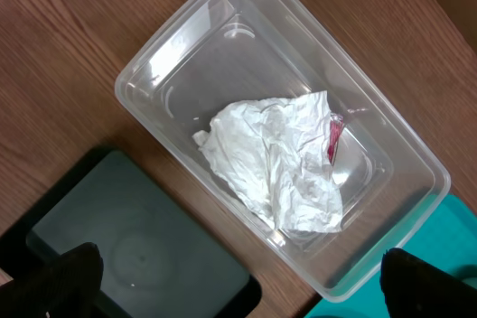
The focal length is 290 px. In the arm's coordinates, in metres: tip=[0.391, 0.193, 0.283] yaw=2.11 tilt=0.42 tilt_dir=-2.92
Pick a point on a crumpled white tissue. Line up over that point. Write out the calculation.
Crumpled white tissue: at (274, 164)
Where the gripper would land: (212, 171)
Error right in the image ≈ 0.069 m
Error up in the image ≈ 0.011 m
Image right, in the arm's axes = (cos(yaw), sin(yaw)) = (cos(2.11), sin(2.11)) = (-0.513, 0.858)
Image up, in the arm's axes = (-sin(yaw), cos(yaw)) = (-0.858, -0.513)
Move = error right × image right + error up × image up = 0.069 × (-0.513, 0.858) + 0.011 × (-0.858, -0.513) = (-0.045, 0.054) m
Target = tip + move = (0.391, 0.193) + (-0.045, 0.054) = (0.346, 0.247) m
Length of the move = √((-0.045)² + 0.054²) = 0.070 m
Lined up already (within 0.02 m)? 0.070 ≥ 0.02, so no
